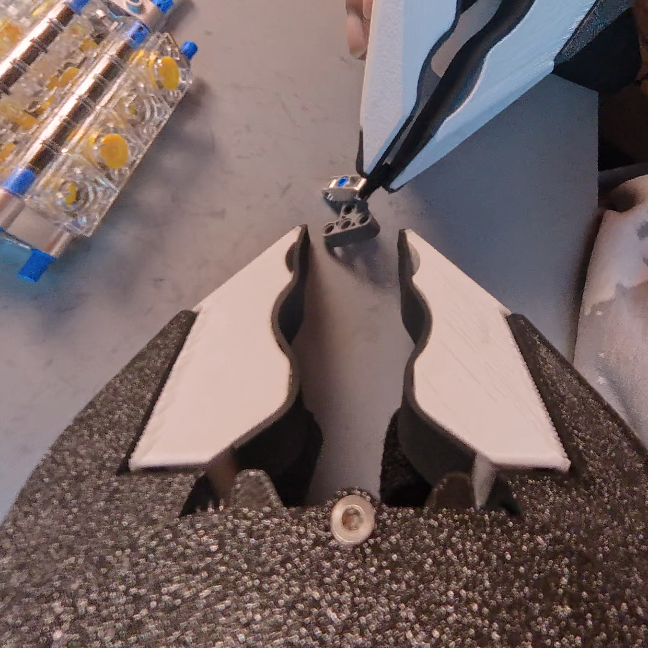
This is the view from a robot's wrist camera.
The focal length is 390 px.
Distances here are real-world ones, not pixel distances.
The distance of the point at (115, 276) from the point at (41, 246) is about two centimetres.
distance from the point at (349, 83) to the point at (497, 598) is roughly nineteen centimetres
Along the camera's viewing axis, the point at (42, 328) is twelve centimetres out.
